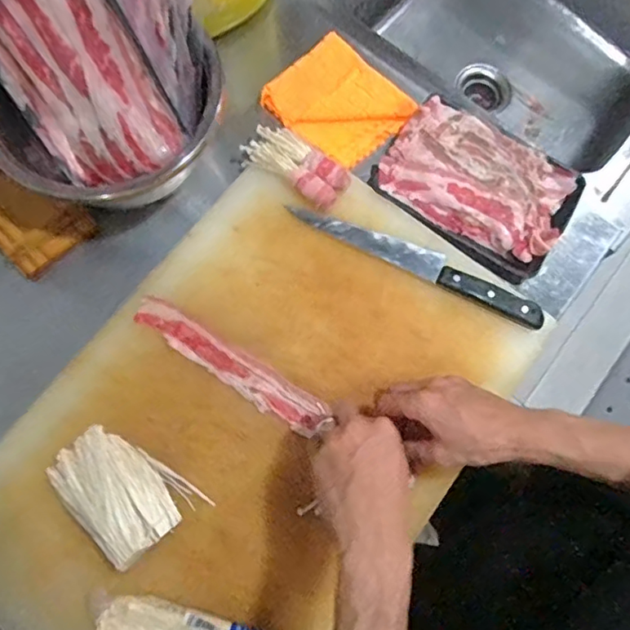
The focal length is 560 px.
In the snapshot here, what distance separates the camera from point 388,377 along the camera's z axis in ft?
1.980

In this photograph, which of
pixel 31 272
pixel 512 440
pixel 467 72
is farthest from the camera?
pixel 467 72

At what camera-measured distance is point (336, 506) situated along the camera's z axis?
42.8 centimetres

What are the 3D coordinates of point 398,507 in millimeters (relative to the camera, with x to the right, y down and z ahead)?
(63, 145, 418)

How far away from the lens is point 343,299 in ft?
2.043

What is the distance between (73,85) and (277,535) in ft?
1.637

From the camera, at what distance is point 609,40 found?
1.103 metres

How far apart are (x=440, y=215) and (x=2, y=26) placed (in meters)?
0.494

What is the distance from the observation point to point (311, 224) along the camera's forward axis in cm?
63.9

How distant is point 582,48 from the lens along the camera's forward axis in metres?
1.109

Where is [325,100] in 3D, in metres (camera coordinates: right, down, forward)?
(0.013, -0.265, 0.688)

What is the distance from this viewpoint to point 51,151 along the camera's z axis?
24.68 inches

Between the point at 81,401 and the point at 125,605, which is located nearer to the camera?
the point at 125,605

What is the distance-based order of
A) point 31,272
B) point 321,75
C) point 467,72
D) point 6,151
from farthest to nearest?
point 467,72 > point 321,75 > point 31,272 > point 6,151

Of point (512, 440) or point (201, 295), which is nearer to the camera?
point (512, 440)

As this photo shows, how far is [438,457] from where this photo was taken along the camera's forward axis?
507 millimetres

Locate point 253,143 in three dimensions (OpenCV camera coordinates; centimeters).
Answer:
(-7.2, -20.0, 64.8)

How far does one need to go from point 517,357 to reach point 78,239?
513 millimetres

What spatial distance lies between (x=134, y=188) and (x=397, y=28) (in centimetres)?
78.2

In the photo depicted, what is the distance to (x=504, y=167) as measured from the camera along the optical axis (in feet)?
2.153

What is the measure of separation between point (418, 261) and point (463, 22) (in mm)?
766

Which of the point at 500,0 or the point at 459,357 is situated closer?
the point at 459,357

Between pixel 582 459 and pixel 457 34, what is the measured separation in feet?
3.239
